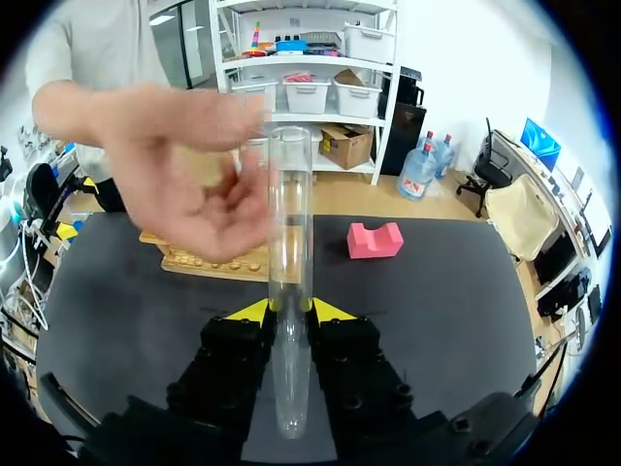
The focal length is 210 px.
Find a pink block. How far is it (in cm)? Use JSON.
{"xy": [382, 242], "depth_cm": 30.1}
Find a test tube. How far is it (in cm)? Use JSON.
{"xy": [289, 141], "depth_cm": 9.8}
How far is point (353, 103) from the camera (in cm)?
112.2
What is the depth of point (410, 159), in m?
1.36
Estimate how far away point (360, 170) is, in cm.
155.3
